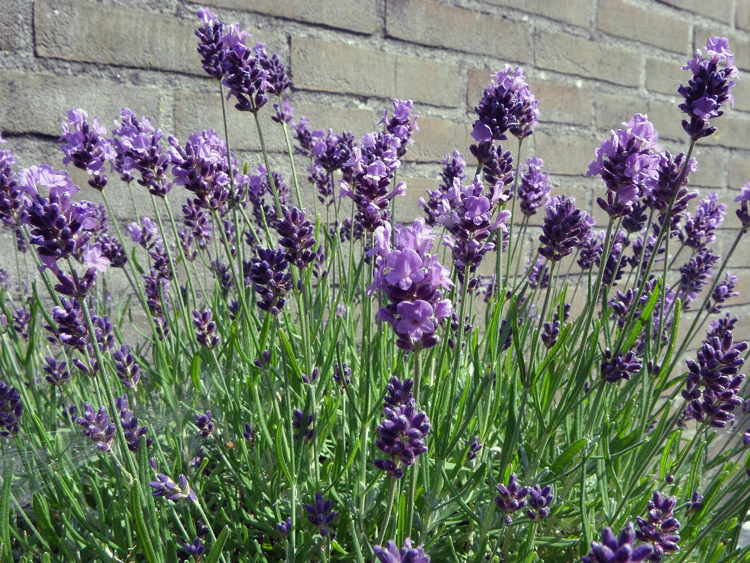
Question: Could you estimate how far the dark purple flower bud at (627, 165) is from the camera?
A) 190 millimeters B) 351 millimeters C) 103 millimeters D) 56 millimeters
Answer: B

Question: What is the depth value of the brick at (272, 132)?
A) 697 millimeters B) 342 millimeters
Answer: A

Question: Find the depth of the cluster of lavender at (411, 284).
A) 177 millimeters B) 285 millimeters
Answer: B

